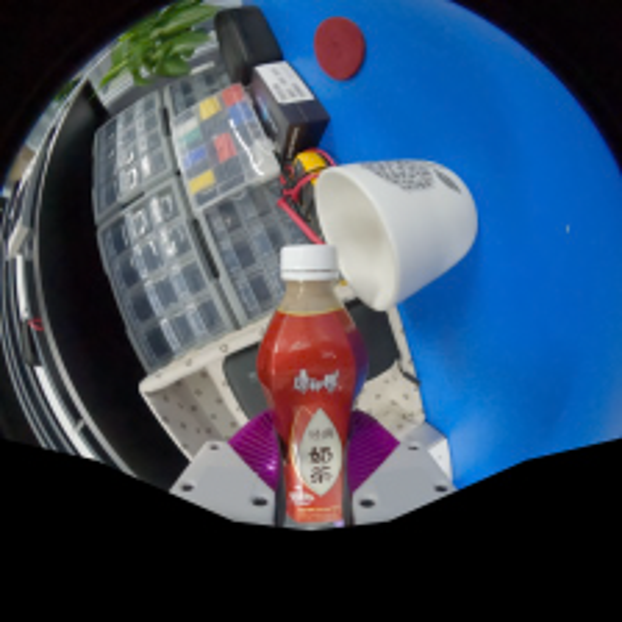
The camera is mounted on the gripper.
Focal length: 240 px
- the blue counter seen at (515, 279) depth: 113mm
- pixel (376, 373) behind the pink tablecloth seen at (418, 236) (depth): pink tablecloth not visible
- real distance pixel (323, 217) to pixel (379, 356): 210mm
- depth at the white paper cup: 97mm
